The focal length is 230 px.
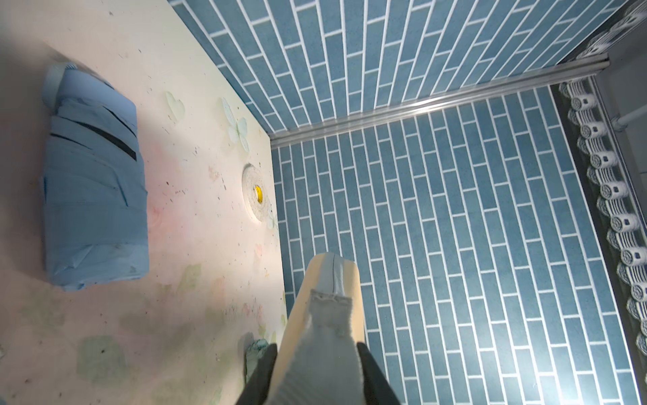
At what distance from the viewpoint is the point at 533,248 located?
1.997 feet

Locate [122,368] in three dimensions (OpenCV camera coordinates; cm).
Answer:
(-17.0, 12.4, 19.8)

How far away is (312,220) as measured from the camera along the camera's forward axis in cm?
72.1

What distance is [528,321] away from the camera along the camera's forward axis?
590 mm

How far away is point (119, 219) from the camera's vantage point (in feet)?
0.577

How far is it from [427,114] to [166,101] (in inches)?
27.18

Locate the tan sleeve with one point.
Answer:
(325, 316)

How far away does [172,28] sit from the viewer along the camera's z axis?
0.329 metres

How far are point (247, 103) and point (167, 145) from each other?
354 mm

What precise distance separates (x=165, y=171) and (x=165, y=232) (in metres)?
0.071

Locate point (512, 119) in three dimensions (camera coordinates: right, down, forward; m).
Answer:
(0.571, -0.264, 0.658)

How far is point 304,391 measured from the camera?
68 millimetres

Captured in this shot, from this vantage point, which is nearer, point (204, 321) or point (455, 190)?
point (204, 321)

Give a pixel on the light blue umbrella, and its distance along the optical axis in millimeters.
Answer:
[94, 182], 165 millimeters

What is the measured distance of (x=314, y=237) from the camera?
715 millimetres

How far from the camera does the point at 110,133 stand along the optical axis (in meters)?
0.185

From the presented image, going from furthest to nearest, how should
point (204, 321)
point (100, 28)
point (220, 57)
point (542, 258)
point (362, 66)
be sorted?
point (542, 258) > point (362, 66) > point (220, 57) > point (204, 321) > point (100, 28)

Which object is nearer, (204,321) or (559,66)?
(204,321)

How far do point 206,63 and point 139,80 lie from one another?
0.177 meters
